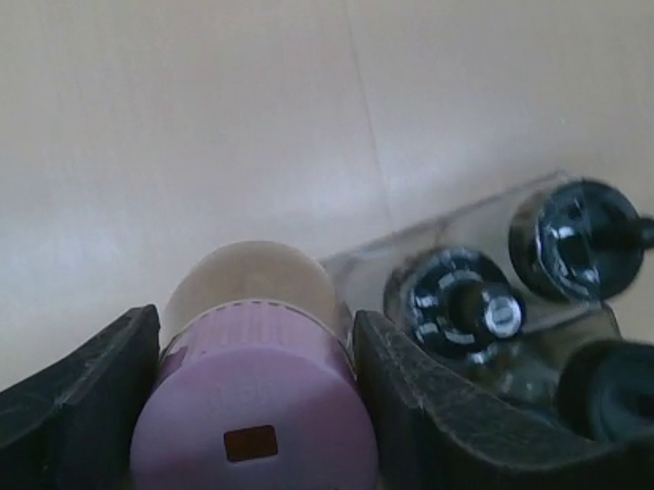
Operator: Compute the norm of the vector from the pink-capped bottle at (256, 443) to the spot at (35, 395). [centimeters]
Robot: 3.8
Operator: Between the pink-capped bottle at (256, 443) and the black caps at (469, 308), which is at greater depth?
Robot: black caps
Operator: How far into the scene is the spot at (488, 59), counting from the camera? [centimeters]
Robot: 43.2
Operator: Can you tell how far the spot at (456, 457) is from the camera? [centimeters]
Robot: 7.0
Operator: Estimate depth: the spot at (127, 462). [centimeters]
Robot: 11.8
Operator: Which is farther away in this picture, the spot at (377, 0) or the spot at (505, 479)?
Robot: spot at (377, 0)
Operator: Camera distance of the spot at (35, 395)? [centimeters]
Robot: 8.9
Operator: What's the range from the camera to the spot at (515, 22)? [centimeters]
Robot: 43.8
